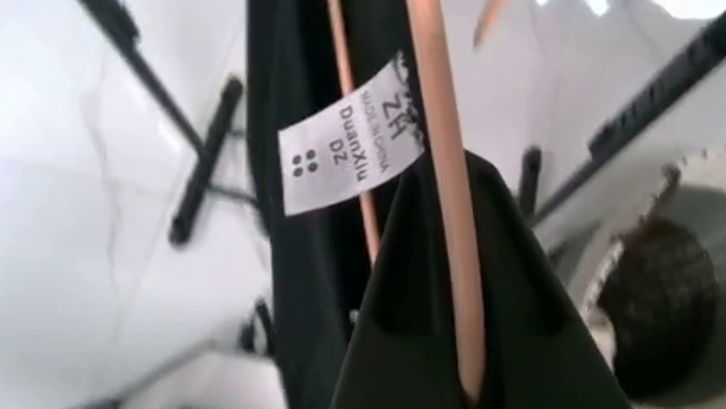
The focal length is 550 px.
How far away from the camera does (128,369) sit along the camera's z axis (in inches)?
44.01

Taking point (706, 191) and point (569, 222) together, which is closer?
point (706, 191)

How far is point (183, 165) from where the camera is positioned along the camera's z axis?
123.3 centimetres

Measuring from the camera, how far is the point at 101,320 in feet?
3.748

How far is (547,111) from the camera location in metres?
1.267

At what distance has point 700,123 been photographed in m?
1.259

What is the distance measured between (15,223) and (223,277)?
1.495 ft

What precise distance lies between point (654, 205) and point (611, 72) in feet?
2.323

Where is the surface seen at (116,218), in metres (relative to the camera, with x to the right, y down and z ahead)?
(-0.524, 0.029, 1.197)

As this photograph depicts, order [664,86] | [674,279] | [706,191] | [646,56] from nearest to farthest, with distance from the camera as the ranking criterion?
1. [664,86]
2. [706,191]
3. [674,279]
4. [646,56]

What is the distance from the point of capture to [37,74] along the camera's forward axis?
128.9 cm

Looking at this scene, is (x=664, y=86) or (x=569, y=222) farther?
(x=569, y=222)

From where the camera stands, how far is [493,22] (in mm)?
1329

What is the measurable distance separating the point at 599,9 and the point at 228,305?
1144mm

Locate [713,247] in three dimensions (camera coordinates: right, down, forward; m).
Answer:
(0.678, 0.083, 1.006)

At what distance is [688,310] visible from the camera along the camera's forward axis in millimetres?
1049

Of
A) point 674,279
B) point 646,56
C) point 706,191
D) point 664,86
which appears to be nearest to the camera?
point 664,86

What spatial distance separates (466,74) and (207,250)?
72.0 centimetres

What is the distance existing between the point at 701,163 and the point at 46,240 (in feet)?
4.077

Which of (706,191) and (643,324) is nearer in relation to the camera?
(706,191)

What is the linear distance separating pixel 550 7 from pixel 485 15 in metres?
0.182

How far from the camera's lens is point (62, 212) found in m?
1.201

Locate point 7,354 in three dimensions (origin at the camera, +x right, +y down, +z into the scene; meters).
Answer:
(-0.697, 0.294, 1.124)
